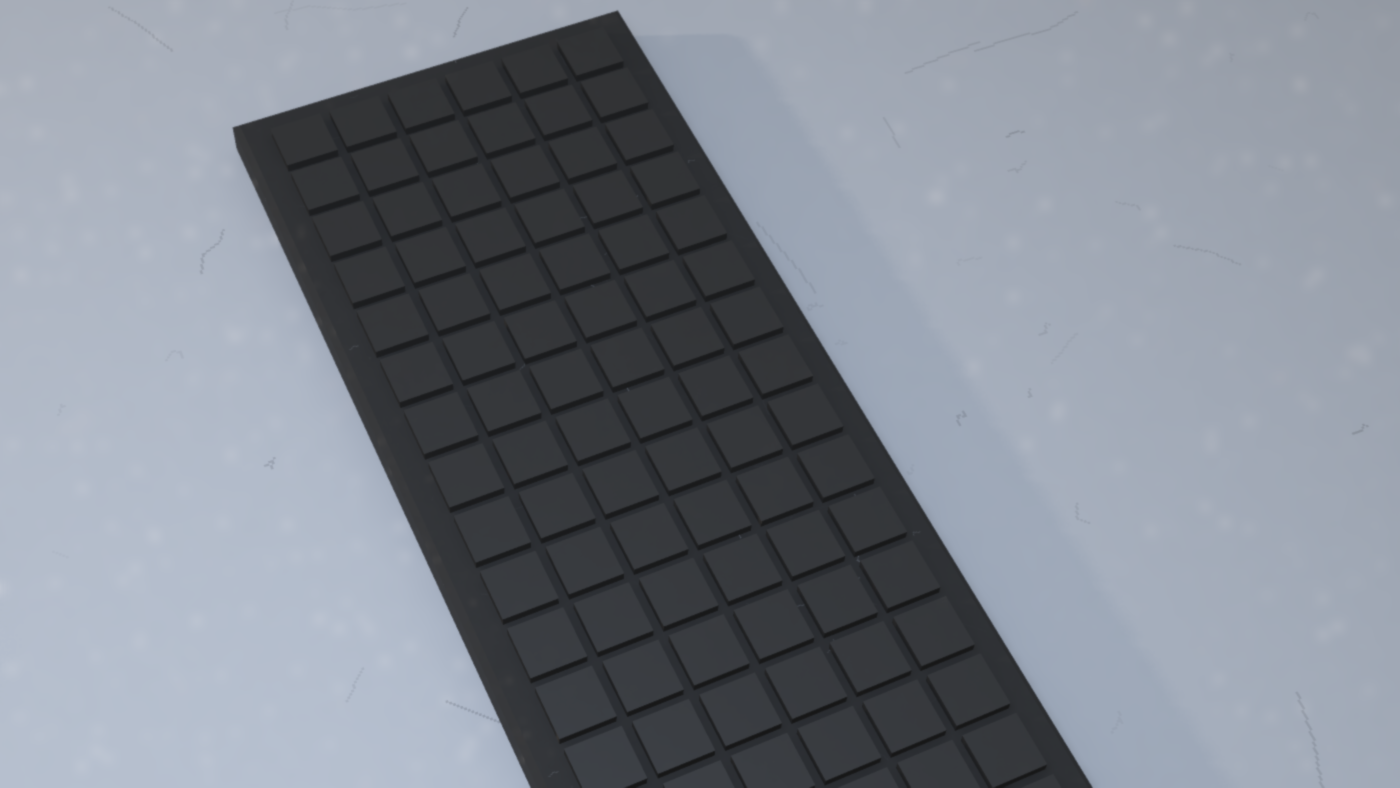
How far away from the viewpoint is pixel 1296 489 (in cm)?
64.6

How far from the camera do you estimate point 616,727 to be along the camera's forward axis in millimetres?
578

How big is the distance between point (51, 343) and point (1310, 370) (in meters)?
0.37

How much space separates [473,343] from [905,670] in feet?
0.52

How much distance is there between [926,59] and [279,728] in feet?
1.01

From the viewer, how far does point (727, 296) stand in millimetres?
660

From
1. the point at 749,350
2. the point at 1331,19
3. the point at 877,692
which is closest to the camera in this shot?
the point at 877,692

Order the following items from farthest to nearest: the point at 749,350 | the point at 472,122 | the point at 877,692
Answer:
the point at 472,122 > the point at 749,350 > the point at 877,692

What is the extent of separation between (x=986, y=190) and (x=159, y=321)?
0.26 meters

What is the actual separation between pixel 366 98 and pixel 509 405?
12.7 cm

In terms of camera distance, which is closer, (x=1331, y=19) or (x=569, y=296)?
(x=569, y=296)

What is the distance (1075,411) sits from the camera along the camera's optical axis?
659 mm

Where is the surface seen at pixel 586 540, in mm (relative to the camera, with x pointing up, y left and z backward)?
(-40, 31, -606)

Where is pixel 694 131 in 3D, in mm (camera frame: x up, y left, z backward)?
(84, 2, -715)

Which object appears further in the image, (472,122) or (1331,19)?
(1331,19)

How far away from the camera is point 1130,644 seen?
2.017 ft

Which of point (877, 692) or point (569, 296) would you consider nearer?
point (877, 692)

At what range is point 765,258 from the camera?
66.9 centimetres

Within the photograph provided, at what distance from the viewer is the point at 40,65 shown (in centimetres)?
72.0

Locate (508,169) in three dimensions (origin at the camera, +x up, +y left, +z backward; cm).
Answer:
(6.8, 5.8, -68.1)

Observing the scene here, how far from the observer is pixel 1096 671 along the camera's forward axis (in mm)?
609

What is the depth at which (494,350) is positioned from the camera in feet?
2.10
